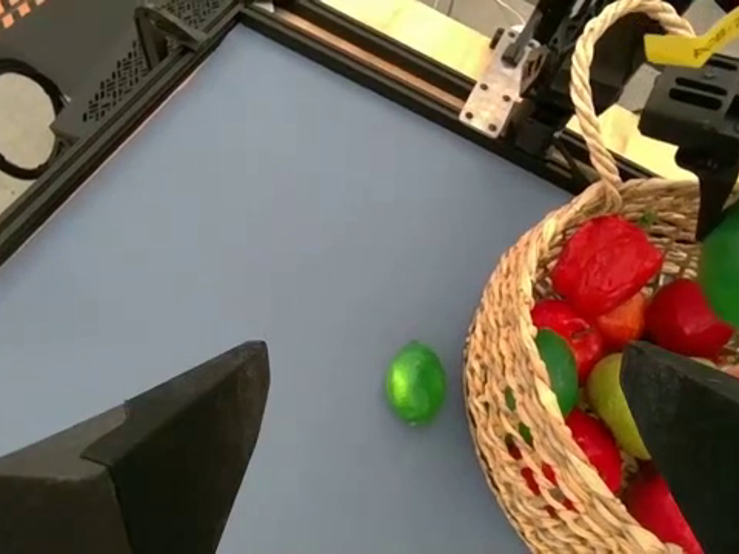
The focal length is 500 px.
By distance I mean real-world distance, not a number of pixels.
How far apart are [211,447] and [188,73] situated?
55.2 cm

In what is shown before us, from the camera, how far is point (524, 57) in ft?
1.997

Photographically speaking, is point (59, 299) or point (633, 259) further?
point (59, 299)

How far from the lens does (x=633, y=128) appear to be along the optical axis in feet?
2.108

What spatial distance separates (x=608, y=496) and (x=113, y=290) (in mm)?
407

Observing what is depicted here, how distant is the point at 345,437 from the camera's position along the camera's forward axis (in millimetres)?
417

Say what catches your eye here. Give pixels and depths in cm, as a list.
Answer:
- loose lime (417, 382): 40.3 cm

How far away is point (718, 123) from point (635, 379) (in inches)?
6.83

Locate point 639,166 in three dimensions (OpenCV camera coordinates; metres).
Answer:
(0.330, -0.135, 0.589)

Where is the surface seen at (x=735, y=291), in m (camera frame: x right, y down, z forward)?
(0.198, 0.008, 0.257)

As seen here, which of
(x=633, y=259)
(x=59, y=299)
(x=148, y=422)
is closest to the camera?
(x=148, y=422)

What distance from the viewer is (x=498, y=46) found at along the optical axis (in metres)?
0.628

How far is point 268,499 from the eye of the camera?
1.275 ft

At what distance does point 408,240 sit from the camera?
50.9 cm

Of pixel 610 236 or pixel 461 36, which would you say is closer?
pixel 610 236

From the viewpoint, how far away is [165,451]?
0.232 feet

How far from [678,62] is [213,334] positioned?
382mm

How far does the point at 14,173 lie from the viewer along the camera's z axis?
50.35 inches
